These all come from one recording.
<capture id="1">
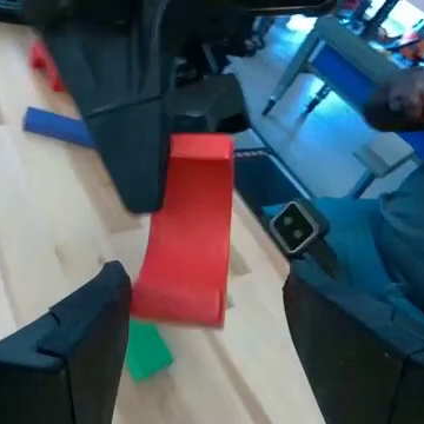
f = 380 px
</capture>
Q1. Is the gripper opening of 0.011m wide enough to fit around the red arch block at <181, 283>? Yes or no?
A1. no

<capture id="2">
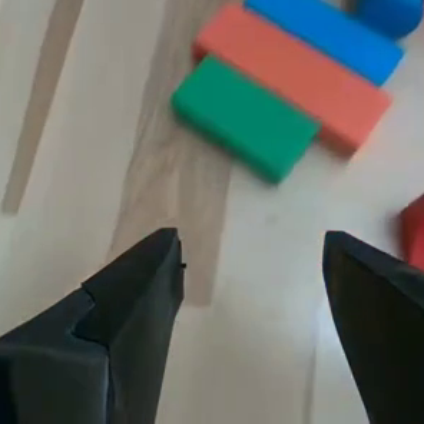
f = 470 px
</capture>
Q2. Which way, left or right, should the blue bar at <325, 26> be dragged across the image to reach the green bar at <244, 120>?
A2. left

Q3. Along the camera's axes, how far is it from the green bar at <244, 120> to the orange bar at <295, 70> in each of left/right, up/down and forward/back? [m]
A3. 0.023m right; 0.023m up; 0.007m forward

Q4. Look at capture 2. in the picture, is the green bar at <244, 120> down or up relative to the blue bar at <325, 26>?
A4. down

